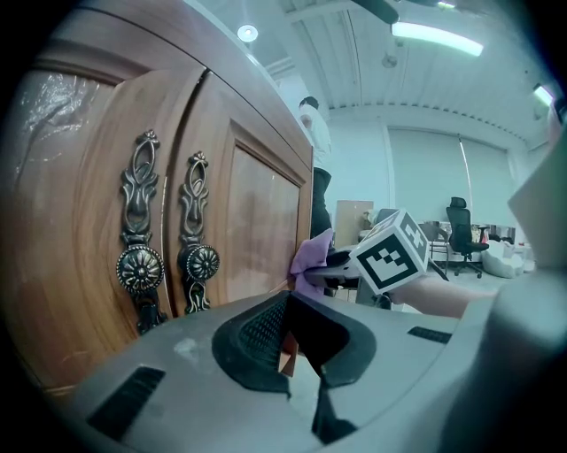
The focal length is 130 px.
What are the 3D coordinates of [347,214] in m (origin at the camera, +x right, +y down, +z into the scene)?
(1.001, -0.178, 2.051)

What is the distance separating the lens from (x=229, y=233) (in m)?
0.118

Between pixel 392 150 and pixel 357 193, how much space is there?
1025 millimetres

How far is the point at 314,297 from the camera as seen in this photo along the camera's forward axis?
9.3cm

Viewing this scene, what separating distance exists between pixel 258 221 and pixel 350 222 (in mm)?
2154

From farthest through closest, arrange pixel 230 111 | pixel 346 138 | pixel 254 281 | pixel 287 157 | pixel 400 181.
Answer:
pixel 346 138, pixel 400 181, pixel 287 157, pixel 254 281, pixel 230 111

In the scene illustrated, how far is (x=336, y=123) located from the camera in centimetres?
210.8

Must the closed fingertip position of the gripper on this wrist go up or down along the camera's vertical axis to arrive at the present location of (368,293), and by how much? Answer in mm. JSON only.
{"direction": "down", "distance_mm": 33}

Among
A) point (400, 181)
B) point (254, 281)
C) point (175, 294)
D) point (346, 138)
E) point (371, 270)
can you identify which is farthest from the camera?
point (346, 138)

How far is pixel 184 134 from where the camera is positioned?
66 mm

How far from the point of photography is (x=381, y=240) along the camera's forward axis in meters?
0.119

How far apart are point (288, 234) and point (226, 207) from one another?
0.138m

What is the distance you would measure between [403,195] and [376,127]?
1.314 meters

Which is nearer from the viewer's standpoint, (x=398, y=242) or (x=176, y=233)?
(x=176, y=233)

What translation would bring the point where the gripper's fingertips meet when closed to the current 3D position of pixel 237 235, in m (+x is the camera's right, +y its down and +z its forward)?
(-0.056, -0.043, 0.019)

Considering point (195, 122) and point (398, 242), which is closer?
point (195, 122)

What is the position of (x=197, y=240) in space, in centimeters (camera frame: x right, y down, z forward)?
(-6.0, 1.0, 8.1)

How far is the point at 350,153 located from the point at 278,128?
2.484 m

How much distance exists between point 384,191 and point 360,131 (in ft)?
3.893

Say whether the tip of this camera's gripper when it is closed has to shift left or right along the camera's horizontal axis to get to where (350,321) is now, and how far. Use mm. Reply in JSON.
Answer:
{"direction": "right", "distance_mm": 25}

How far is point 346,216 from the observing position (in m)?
2.057

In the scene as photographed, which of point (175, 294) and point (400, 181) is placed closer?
point (175, 294)

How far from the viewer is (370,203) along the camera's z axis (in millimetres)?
1896

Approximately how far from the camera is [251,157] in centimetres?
13.6

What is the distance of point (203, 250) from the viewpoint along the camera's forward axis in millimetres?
71

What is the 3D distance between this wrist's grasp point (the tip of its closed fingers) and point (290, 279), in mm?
144

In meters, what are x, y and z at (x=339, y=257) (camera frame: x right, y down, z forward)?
(0.105, 0.062, 0.246)
